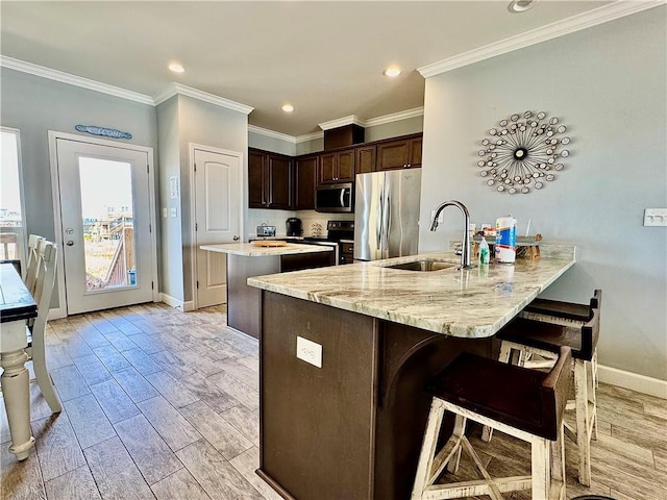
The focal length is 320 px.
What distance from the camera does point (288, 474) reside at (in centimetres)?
131

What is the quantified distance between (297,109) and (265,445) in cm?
404

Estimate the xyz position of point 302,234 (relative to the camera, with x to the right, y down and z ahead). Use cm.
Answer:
(-56, -28, 585)

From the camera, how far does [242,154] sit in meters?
4.28

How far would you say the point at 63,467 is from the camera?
4.73 feet

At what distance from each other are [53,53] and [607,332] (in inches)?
202

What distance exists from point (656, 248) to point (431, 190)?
5.41 feet

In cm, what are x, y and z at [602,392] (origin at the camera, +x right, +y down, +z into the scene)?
(185, 98, 221)

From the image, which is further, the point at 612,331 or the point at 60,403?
the point at 612,331

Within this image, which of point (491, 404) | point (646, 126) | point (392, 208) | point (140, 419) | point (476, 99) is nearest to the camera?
point (491, 404)

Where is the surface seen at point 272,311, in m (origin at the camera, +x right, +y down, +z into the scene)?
(-0.25, 0.25, 1.30)

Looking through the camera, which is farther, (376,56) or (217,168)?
(217,168)

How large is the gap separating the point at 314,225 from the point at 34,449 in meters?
4.50

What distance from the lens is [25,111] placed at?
3170 mm

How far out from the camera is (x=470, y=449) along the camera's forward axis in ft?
4.00

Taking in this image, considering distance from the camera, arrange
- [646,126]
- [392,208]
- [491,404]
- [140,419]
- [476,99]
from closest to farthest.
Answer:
1. [491,404]
2. [140,419]
3. [646,126]
4. [476,99]
5. [392,208]

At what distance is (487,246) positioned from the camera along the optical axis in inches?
75.4

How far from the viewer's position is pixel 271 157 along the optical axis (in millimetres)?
5164

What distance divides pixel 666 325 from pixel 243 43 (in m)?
3.76

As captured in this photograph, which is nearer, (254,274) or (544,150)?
(544,150)

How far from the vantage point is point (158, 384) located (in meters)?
2.17

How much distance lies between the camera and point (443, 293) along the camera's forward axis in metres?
1.10

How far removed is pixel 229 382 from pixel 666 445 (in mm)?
2505
